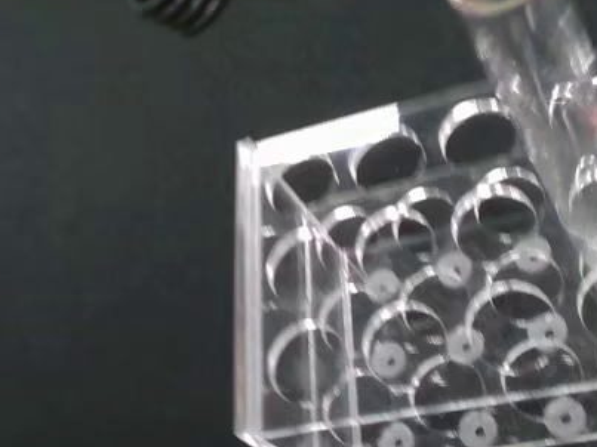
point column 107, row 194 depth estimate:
0.359m
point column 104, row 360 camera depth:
0.324m
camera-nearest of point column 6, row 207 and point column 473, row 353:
point column 473, row 353
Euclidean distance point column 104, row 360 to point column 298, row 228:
0.109m
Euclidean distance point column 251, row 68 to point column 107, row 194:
0.076m
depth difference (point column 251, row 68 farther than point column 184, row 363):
0.048m
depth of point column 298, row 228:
0.254m
